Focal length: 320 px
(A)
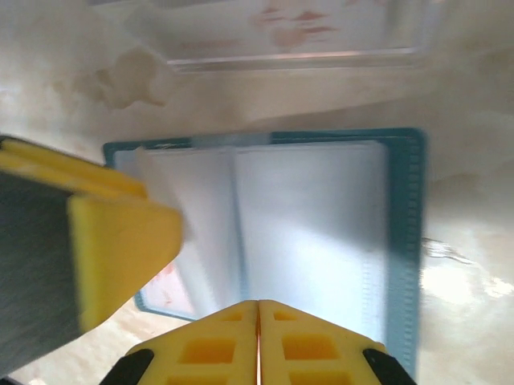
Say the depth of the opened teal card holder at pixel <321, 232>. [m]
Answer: About 0.121 m
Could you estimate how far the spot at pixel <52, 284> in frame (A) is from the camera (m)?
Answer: About 0.073 m
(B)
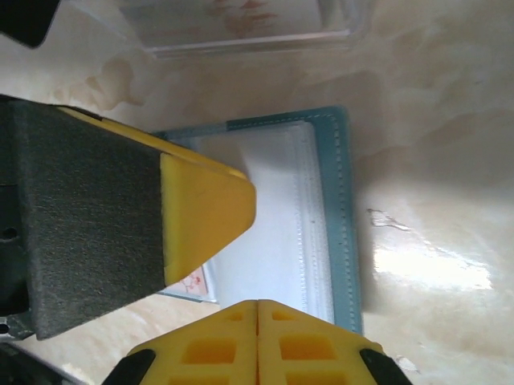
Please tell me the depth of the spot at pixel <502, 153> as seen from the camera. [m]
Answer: About 0.106 m
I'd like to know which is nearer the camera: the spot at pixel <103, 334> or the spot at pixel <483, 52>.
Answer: The spot at pixel <483, 52>
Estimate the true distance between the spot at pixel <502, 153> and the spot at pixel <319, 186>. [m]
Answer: About 0.062 m
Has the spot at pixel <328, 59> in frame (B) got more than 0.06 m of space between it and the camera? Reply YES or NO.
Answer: YES
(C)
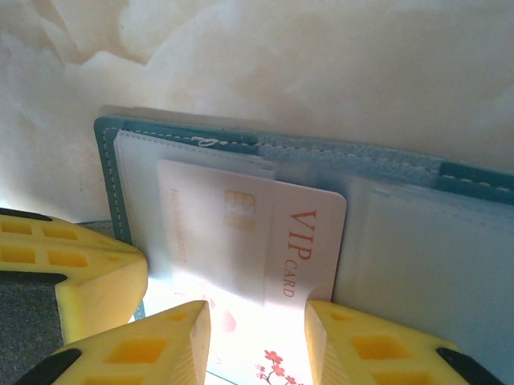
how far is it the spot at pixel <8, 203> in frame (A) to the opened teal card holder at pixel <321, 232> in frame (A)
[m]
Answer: About 0.096 m
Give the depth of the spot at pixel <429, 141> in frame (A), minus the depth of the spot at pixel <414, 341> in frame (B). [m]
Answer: -0.028 m
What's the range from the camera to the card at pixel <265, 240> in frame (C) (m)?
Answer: About 0.090 m
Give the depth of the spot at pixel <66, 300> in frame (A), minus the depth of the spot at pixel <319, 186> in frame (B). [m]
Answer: -0.045 m
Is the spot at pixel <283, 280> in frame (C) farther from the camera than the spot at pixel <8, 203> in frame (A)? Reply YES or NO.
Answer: YES
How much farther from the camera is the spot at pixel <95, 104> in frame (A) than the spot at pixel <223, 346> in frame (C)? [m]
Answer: 0.057 m
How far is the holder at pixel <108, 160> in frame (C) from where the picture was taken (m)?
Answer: About 0.104 m
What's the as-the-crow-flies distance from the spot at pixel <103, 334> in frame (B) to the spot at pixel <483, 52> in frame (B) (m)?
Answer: About 0.312 m
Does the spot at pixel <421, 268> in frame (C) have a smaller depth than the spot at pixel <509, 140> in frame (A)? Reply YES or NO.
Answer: YES
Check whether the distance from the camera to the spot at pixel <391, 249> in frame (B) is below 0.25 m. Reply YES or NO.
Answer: YES
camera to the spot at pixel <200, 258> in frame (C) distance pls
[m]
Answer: About 0.102 m
